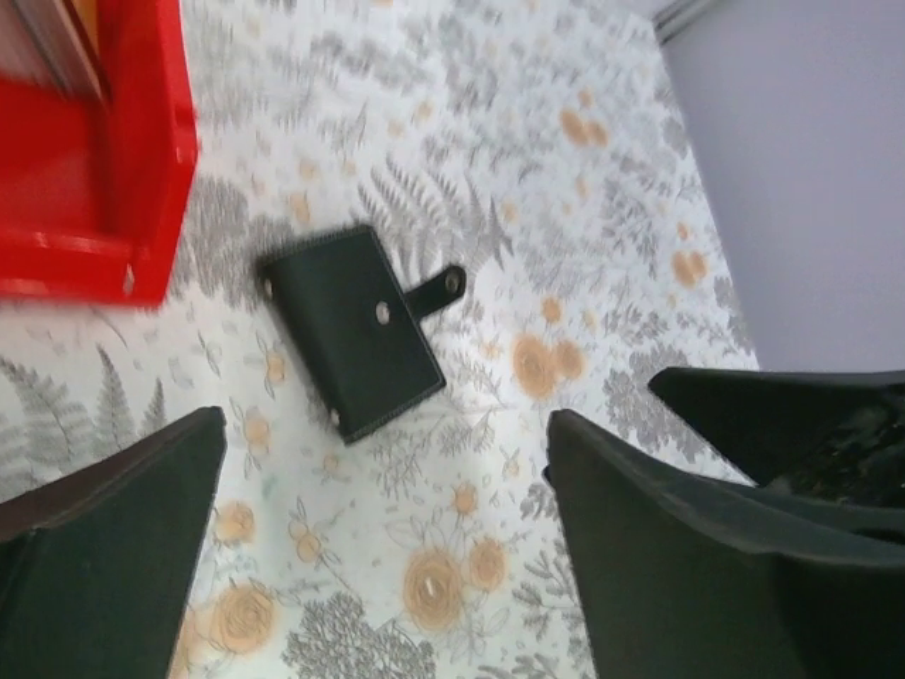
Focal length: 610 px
What's the approach-axis offset to the card holder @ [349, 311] from the fingertips? Round it.

Looks like 14 cm.

Do I correct left or right to get aligned with the card holder?

It's left for the card holder.

